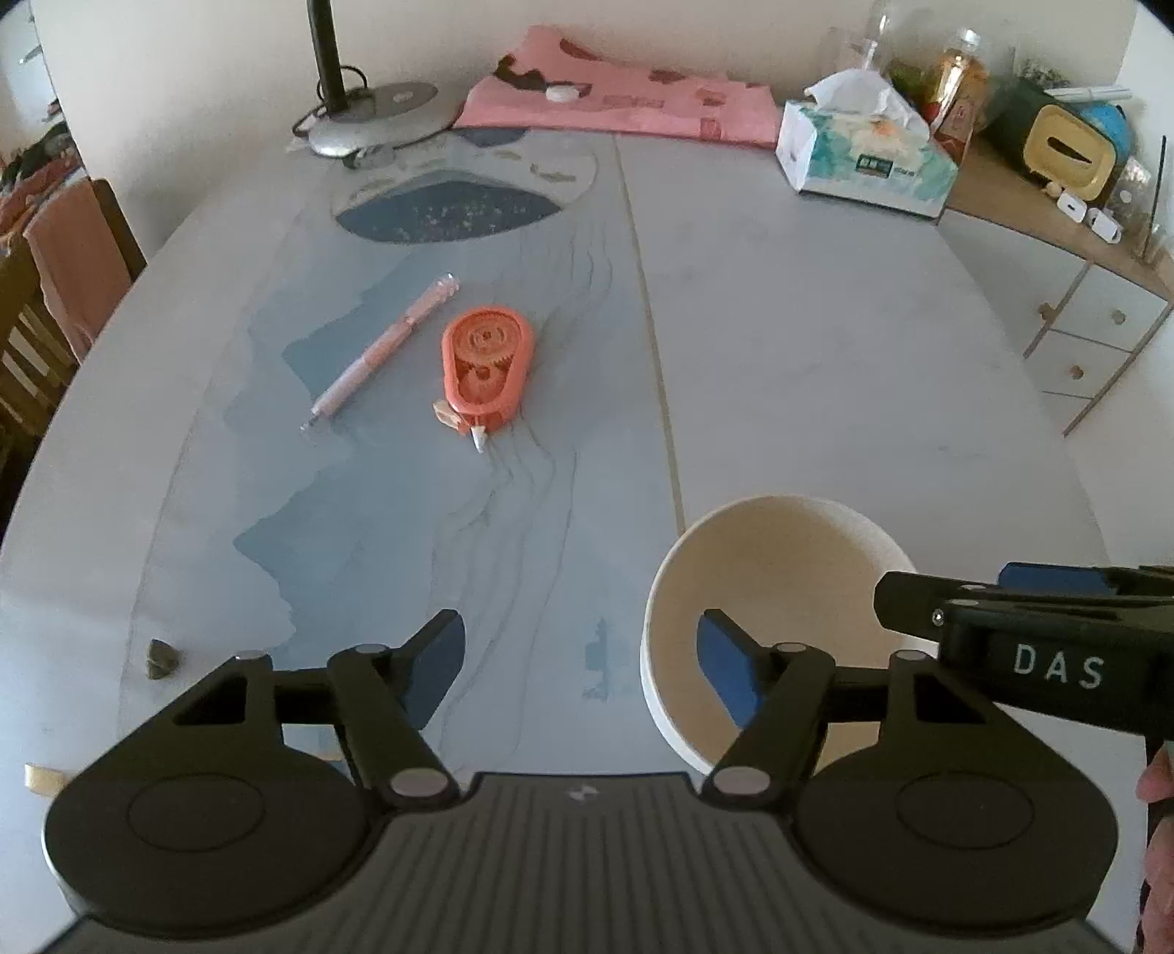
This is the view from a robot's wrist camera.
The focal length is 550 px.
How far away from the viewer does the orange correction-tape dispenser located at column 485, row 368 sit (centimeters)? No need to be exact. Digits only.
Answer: 29
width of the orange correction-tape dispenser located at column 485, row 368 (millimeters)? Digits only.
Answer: 46
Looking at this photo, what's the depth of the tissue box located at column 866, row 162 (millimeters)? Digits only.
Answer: 376
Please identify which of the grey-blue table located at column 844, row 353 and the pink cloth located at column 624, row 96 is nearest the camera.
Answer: grey-blue table
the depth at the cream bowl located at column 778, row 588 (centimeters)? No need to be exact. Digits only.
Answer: 20
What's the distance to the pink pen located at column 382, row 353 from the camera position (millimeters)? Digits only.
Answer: 302
